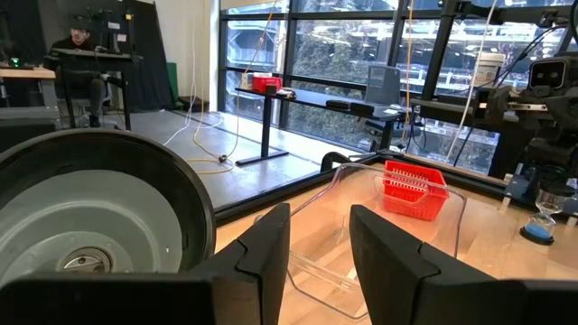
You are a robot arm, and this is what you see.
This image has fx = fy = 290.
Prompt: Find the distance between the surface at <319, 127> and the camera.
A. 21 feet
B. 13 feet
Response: B.

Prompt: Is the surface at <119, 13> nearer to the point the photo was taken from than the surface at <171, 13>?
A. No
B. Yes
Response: B.

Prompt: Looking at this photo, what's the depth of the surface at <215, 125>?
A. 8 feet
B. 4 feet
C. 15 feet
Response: C.

